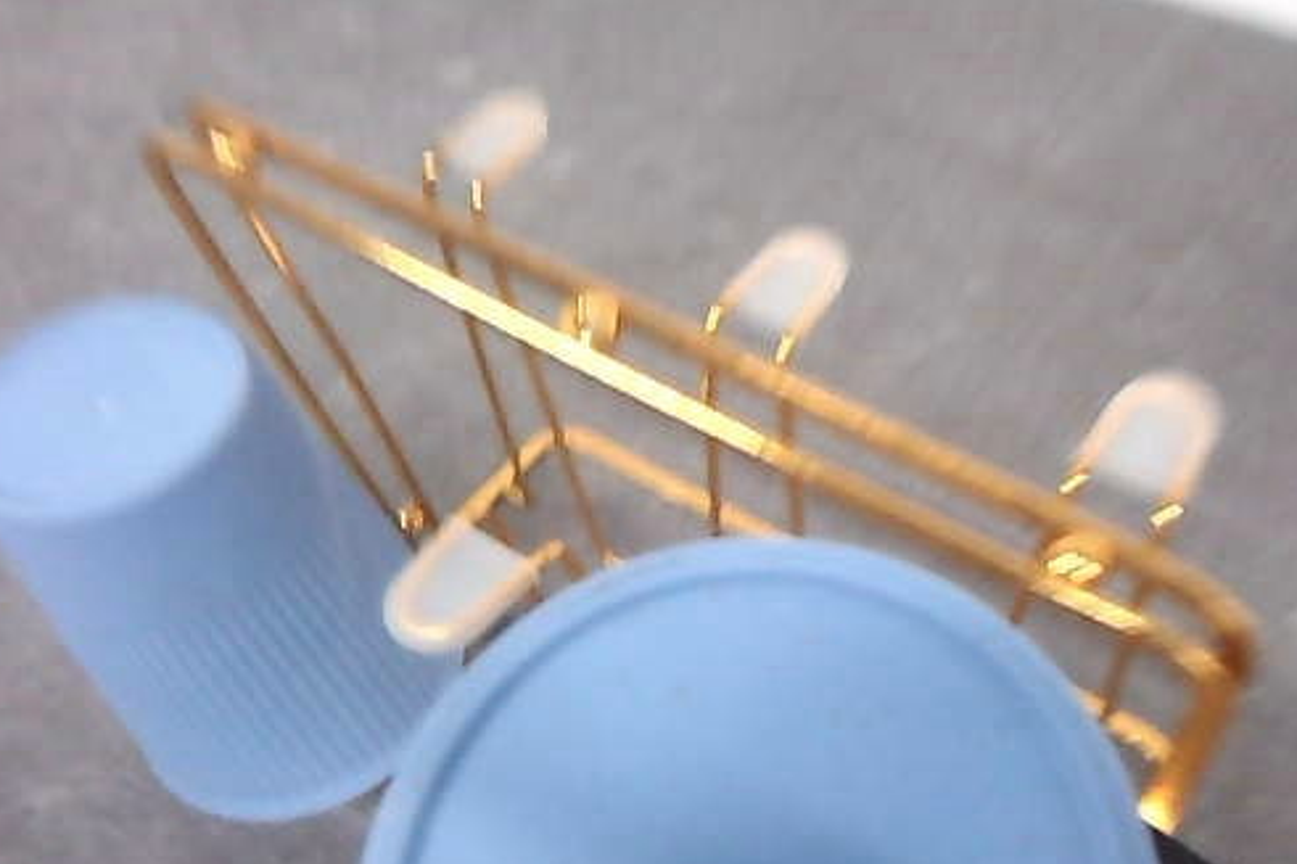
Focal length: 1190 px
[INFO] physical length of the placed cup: 13 cm
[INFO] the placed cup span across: 7 cm
